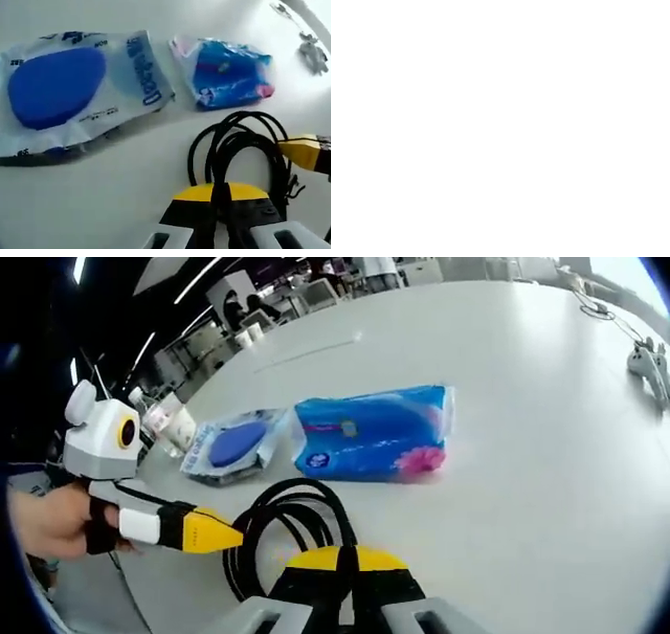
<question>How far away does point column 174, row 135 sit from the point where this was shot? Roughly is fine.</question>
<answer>0.15 meters</answer>
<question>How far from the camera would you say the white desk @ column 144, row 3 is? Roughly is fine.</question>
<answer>0.22 meters</answer>
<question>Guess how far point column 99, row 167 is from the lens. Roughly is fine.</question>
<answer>0.12 meters</answer>
